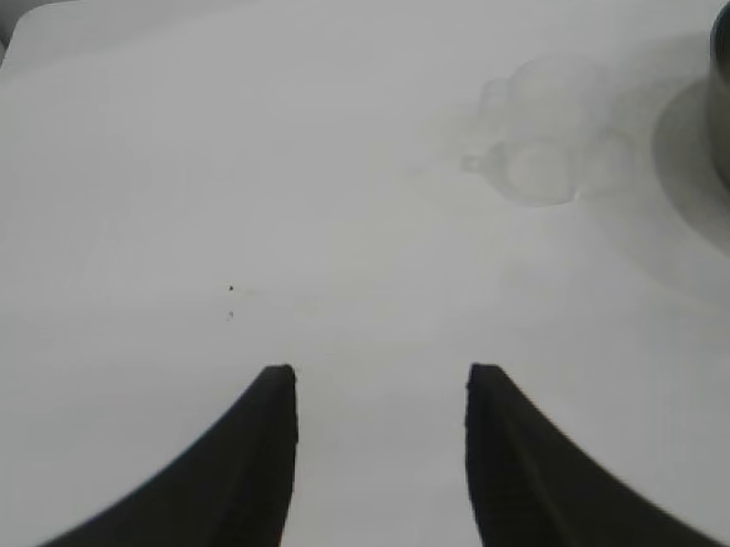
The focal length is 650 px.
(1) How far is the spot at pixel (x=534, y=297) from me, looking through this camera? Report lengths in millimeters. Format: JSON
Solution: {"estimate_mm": 401}
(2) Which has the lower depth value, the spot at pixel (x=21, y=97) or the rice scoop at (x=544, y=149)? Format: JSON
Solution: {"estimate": "rice scoop at (x=544, y=149)"}
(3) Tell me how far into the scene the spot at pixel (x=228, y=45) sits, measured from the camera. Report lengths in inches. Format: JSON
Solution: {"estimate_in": 22.4}
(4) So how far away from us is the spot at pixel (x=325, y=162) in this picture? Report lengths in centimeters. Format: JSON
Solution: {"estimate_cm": 48.3}
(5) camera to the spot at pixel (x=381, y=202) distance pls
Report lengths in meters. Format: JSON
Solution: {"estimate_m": 0.456}
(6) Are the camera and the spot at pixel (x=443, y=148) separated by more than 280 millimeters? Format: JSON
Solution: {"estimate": true}
